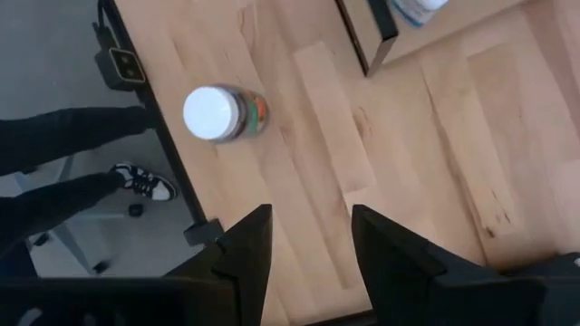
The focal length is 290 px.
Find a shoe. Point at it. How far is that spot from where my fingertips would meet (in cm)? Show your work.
Where the fingertips would meet: at (315, 215), depth: about 10.9 cm
Shoe: at (149, 185), depth: about 131.4 cm
Ahead = object depth - fingertip depth = 131.4 - 10.9 = 120.5 cm
Right of the fingertips: about -62.7 cm
Down from the fingertips: about 7.0 cm
Total distance = sqrt(ahead^2 + right^2 + down^2) = sqrt(120.5^2 + (-62.7)^2 + 7.0^2) = 136.0 cm
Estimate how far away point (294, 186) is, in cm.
39.3
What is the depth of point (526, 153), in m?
0.33
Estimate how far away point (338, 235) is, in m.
0.39
